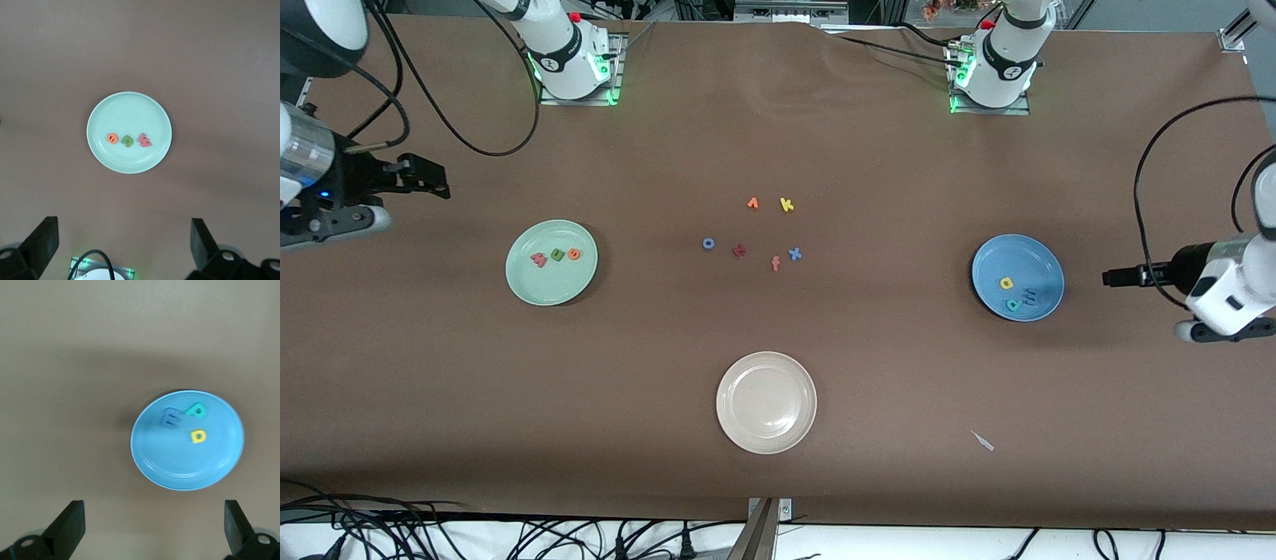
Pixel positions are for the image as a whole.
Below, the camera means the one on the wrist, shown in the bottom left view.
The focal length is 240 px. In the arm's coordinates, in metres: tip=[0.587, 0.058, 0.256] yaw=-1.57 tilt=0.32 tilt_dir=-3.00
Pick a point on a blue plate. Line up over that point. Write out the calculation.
Blue plate: pixel (174, 462)
Where the gripper would land: (156, 393)
Offset right in the picture ≈ 0.029 m
Offset up in the picture ≈ -0.132 m
Picture right, in the arm's axes = (cos(yaw), sin(yaw)) = (cos(-1.57), sin(-1.57)) = (0.001, -1.000)
Picture up, in the arm's axes = (-sin(yaw), cos(yaw)) = (1.000, 0.001)
Move = offset right * picture right + offset up * picture up = 0.029 * (0.001, -1.000) + (-0.132) * (1.000, 0.001) = (-0.132, -0.029) m
Target = tip + move = (0.587, 0.058) + (-0.132, -0.029) = (0.455, 0.029) m
Distance to move = sqrt((-0.132)^2 + (-0.029)^2) = 0.135 m
Lined up to begin with (within 0.02 m)? 0.135 >= 0.02, so no
